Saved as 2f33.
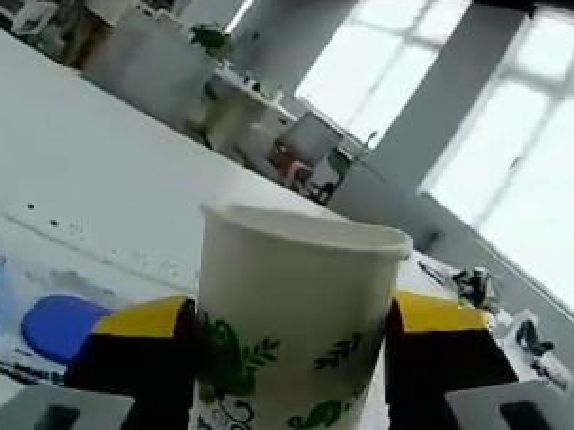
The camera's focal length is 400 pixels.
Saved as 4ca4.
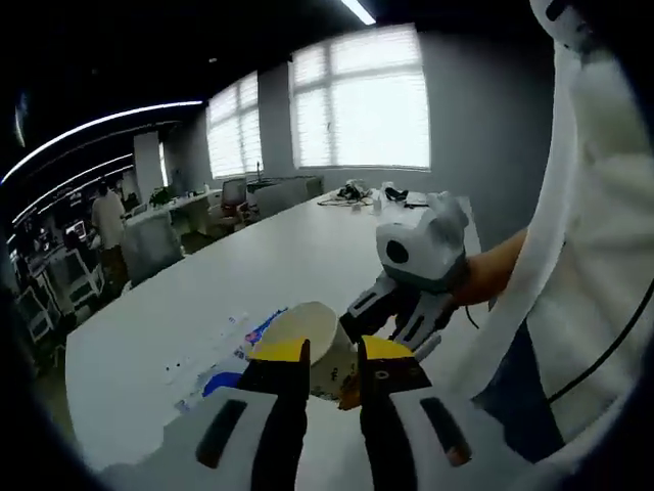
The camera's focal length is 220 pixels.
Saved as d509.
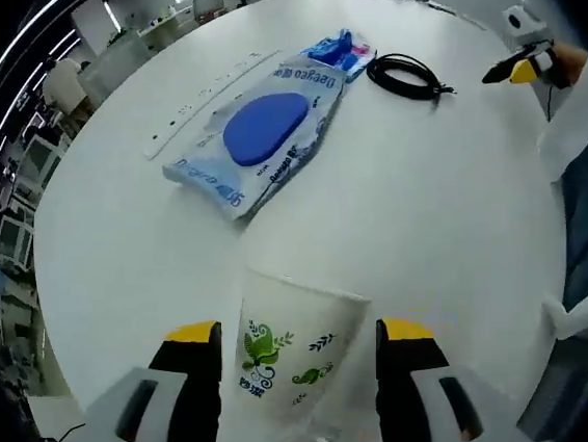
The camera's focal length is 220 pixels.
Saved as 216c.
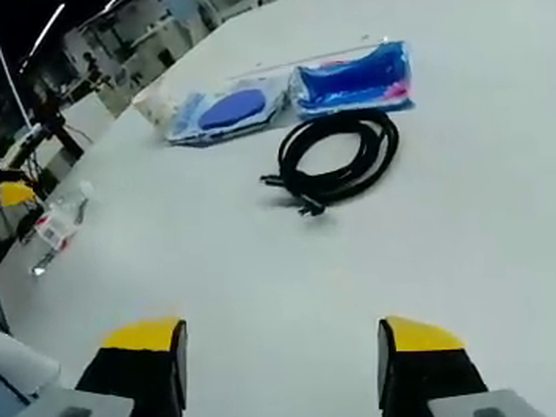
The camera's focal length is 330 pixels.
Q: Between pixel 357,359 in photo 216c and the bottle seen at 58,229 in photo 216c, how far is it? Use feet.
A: 1.5
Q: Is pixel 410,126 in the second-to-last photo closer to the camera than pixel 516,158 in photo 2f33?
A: yep
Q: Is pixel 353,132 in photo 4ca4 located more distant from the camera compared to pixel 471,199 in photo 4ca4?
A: yep
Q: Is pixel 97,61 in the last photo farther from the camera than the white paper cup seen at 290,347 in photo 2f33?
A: yep
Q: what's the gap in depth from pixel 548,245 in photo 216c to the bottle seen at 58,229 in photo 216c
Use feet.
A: 0.9
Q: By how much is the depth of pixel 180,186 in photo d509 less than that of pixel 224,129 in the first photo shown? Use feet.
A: 11.7
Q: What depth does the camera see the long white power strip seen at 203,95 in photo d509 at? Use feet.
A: 0.9
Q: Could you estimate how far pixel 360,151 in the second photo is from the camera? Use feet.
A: 7.6
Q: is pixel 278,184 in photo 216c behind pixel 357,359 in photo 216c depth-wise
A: yep
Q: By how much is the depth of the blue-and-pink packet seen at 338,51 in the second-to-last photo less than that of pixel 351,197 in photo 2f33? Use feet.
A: 4.9
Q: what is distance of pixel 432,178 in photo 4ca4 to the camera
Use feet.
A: 6.5
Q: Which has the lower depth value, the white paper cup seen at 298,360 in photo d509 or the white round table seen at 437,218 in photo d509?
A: white paper cup
